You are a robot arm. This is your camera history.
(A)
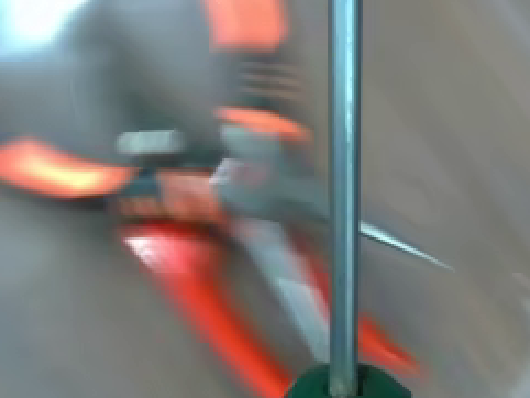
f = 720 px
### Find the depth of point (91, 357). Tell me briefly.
The distance from the camera to point (91, 357) is 260 mm.

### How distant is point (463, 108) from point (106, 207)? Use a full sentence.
Measured in 3D, the distance from point (106, 207) to point (463, 108) is 134 mm.

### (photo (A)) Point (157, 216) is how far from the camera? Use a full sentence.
The estimated depth of point (157, 216) from the camera is 261 mm.

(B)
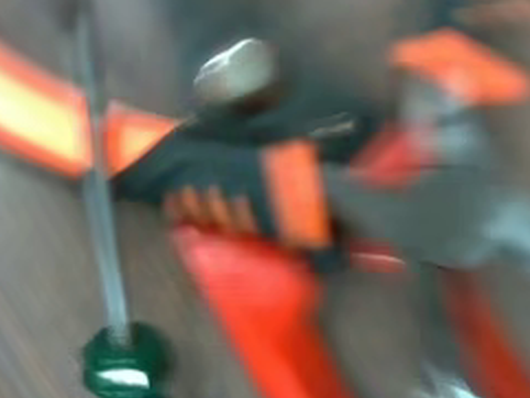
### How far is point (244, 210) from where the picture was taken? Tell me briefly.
The range from the camera to point (244, 210) is 112 mm.

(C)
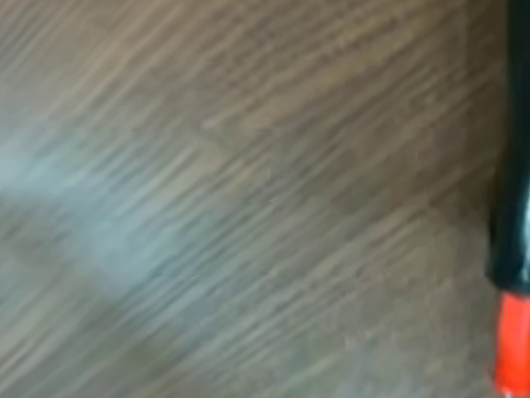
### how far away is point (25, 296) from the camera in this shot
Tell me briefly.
Point (25, 296) lies at roughly 171 mm from the camera.

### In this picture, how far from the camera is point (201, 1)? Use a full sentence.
From the viewpoint of this photo, point (201, 1) is 140 mm away.

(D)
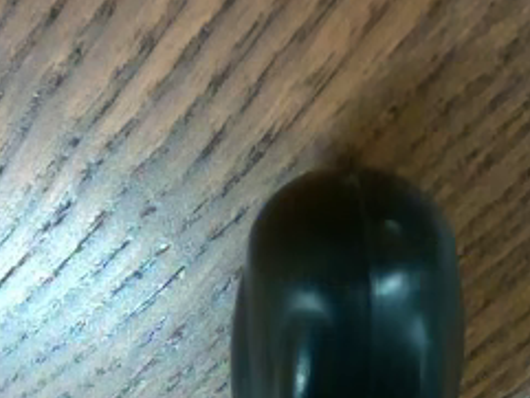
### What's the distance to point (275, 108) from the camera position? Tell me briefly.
The scene depth at point (275, 108) is 77 mm.

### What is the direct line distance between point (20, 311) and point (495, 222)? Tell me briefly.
Going straight from point (20, 311) to point (495, 222) covers 60 mm.

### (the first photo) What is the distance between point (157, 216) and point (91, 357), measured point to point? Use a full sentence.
In the real scene, point (157, 216) and point (91, 357) are separated by 56 mm, point to point.

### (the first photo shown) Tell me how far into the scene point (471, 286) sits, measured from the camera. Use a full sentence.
As far as I can tell, point (471, 286) is 257 mm from the camera.

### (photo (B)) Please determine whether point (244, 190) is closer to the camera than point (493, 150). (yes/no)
yes

